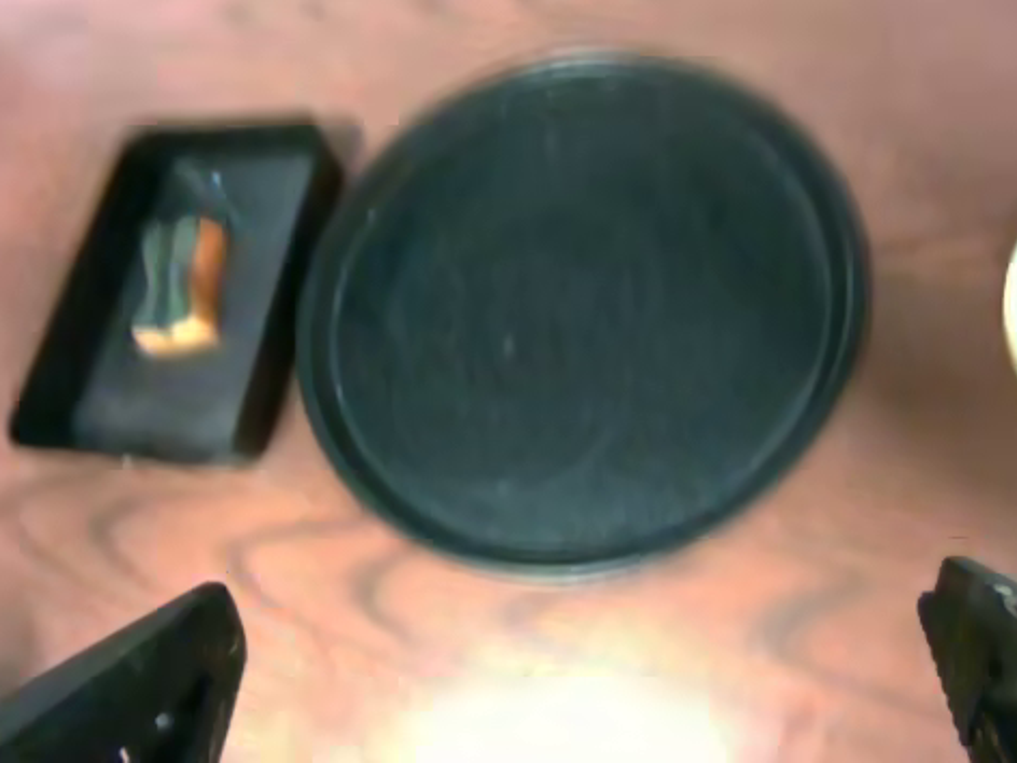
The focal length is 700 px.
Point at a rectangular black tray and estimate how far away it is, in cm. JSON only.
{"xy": [123, 404], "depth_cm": 50.7}
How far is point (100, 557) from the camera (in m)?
0.472
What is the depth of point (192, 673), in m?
0.086
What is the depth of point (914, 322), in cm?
39.9
